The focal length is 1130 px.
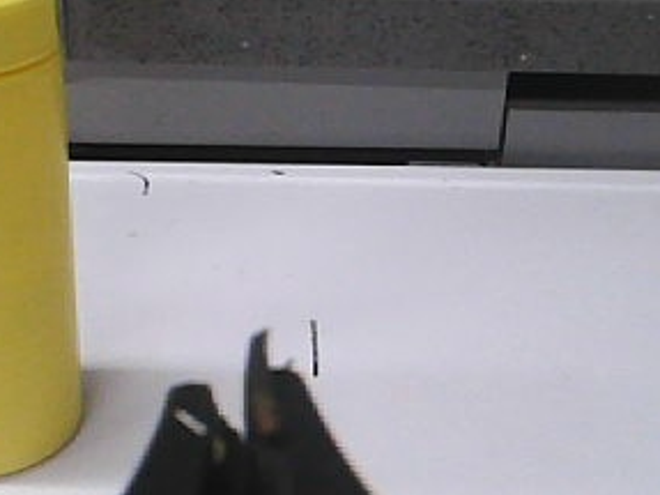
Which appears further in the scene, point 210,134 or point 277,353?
point 210,134

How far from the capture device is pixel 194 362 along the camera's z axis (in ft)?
1.445

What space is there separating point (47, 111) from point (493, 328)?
21.9cm

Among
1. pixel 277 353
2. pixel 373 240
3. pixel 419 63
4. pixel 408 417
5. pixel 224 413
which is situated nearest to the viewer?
pixel 224 413

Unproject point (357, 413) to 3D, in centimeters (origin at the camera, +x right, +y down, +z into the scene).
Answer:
(0.9, 5.9, 41.8)

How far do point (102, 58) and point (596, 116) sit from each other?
0.253 meters

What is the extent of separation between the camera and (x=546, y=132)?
597 millimetres

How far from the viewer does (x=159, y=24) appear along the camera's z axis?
54.7cm

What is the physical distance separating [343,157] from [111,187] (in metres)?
0.124

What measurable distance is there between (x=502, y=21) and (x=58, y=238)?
0.284 meters

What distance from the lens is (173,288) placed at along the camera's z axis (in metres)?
0.485

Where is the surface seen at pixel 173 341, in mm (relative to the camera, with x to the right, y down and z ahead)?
(-62, 37, 450)

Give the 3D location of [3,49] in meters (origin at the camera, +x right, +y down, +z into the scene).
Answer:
(-0.091, -0.055, 0.308)

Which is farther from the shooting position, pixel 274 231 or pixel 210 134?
pixel 210 134

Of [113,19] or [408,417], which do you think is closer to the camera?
[408,417]

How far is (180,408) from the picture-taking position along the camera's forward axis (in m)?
0.106

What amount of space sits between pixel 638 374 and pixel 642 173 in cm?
17.9

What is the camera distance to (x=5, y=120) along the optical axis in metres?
0.315

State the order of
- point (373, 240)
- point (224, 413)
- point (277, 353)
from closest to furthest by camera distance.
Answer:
point (224, 413)
point (277, 353)
point (373, 240)

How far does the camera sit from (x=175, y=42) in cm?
55.3

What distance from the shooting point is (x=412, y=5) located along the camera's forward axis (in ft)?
1.803

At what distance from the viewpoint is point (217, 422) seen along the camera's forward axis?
10.7cm
